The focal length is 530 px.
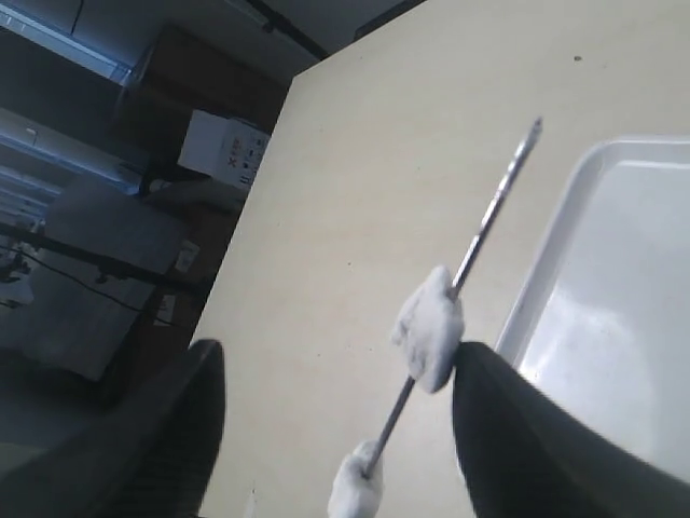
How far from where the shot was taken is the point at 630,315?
0.320 metres

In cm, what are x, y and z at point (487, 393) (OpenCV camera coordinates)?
(2.6, 2.8, 9.7)

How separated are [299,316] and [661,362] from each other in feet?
1.388

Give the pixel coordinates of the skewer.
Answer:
[485, 228]

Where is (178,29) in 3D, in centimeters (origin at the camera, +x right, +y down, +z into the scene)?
(-59.8, -75.1, 194.0)

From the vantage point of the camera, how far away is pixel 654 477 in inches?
2.74

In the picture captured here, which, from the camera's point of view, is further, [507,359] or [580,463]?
[507,359]

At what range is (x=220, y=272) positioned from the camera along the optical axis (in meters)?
0.957

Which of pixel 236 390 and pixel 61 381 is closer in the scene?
pixel 236 390

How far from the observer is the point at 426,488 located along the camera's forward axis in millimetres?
391

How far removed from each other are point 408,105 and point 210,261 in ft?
4.797

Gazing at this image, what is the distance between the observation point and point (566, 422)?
0.279 ft

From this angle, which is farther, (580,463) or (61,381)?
(61,381)

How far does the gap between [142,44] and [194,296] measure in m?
1.103

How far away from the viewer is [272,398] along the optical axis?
0.625 metres

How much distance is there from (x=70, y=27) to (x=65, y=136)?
89.1cm

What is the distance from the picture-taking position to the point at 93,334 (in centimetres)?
182.4

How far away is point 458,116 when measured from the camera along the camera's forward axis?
54.6 centimetres
